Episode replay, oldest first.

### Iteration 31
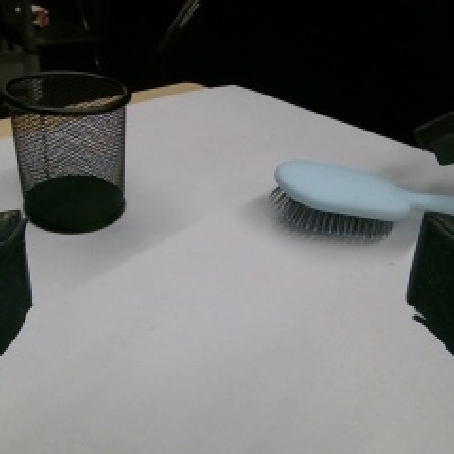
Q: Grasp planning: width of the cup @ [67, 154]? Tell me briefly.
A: Maybe 7.5 cm.

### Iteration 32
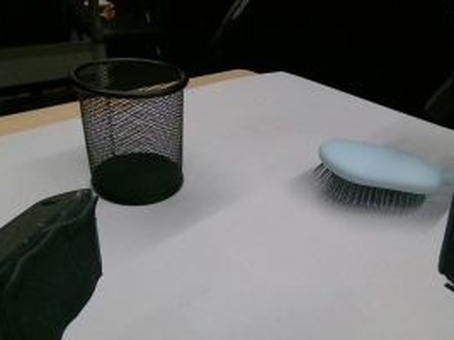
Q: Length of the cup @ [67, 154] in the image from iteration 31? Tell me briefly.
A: It comes to about 12.6 cm.

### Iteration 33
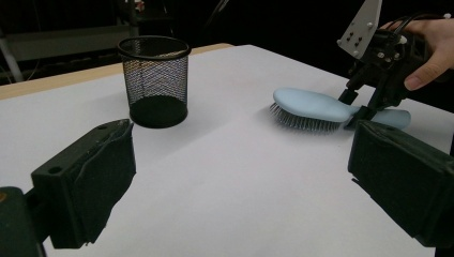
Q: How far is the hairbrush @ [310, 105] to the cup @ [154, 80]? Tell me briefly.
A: roughly 21.3 cm
